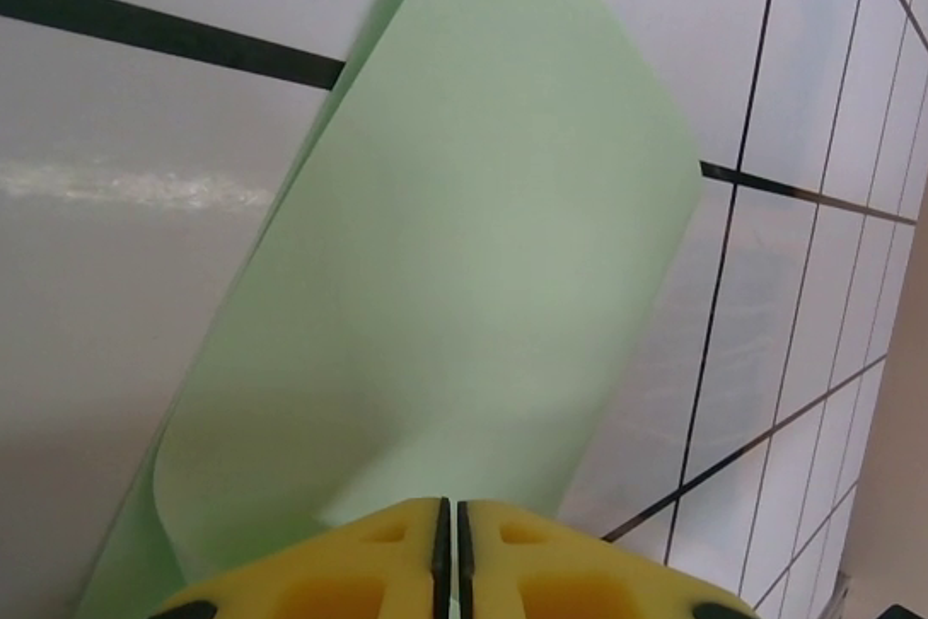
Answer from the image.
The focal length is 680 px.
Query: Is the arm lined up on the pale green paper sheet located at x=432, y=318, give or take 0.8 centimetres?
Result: no
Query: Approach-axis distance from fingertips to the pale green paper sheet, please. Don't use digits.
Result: three centimetres
